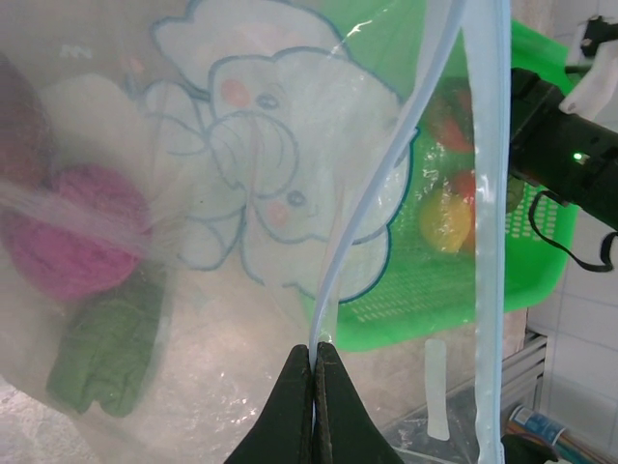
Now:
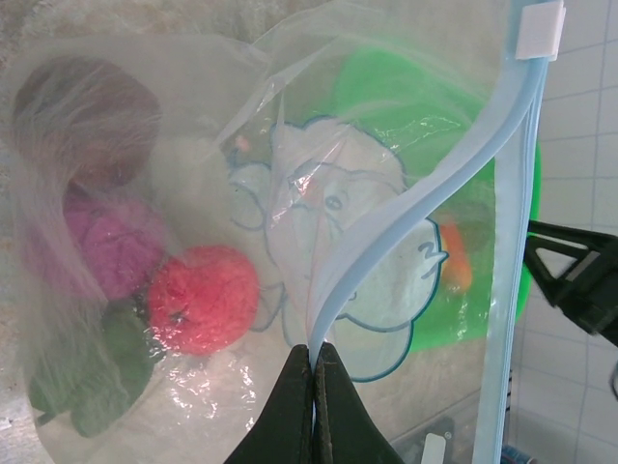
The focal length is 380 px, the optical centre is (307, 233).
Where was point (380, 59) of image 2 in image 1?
out of view
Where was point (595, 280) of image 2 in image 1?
moved
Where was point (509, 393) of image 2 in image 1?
[543, 360]
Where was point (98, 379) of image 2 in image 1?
[74, 372]
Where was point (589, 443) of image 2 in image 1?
out of view
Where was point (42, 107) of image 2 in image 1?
out of view
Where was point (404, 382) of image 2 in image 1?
[421, 355]
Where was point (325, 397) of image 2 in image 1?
on the gripper
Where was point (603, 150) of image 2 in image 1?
out of view
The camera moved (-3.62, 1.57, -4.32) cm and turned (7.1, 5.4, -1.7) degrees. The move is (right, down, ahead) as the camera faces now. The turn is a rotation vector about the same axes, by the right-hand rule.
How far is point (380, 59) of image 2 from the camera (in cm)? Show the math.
Match in image 1: out of view, so can't triangulate
Estimated depth: about 37.4 cm
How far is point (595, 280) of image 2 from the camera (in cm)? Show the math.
Match in image 1: it moved, so can't triangulate
Estimated depth: about 26.7 cm
